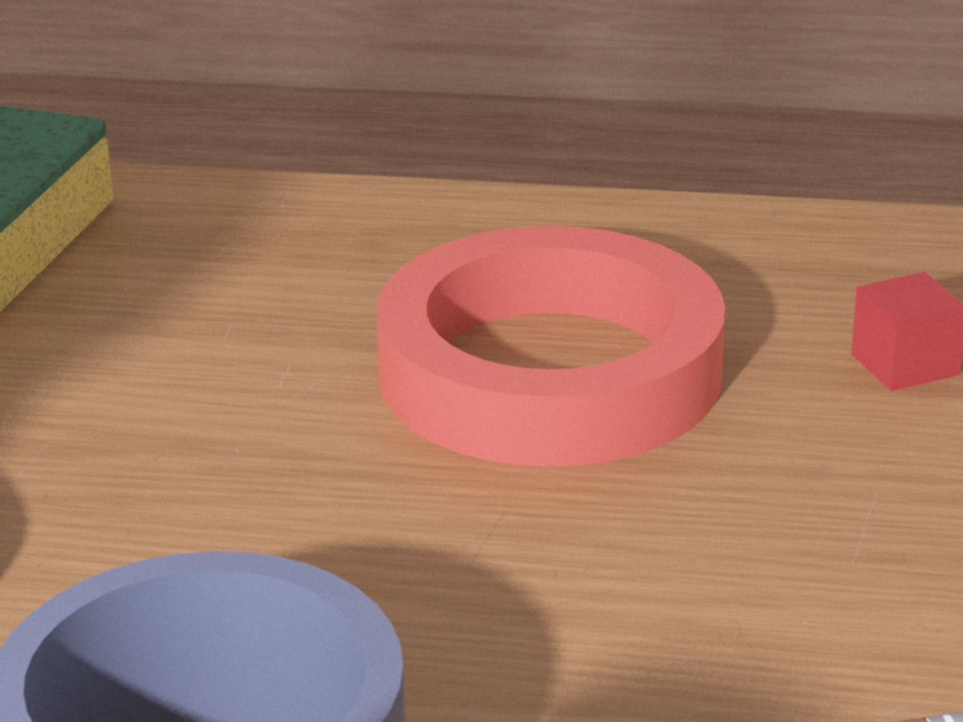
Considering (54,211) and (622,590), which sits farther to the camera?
(54,211)

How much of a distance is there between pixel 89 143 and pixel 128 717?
0.293 meters

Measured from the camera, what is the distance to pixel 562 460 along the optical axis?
0.683m

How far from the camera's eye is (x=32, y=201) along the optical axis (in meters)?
0.775

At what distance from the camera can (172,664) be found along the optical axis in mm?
568

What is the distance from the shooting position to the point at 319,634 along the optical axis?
1.816 feet

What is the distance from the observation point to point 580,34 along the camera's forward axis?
3.093 metres

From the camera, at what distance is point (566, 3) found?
307.4 cm

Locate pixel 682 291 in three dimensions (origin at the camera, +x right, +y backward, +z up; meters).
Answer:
(0.062, -0.724, 0.021)

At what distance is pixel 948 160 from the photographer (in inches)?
116.62

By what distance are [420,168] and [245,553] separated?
2.417 metres

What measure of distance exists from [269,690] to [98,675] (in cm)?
4.2

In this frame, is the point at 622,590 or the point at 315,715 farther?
the point at 622,590

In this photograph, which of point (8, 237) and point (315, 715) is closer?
point (315, 715)

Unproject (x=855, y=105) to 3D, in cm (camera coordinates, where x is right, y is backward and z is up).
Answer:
(49.1, -309.1, 33.6)

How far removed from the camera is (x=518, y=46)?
311.4cm

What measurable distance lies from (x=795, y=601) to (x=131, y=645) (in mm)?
180

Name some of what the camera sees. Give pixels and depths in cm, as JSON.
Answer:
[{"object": "block", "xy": [908, 330], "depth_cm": 70.9}]
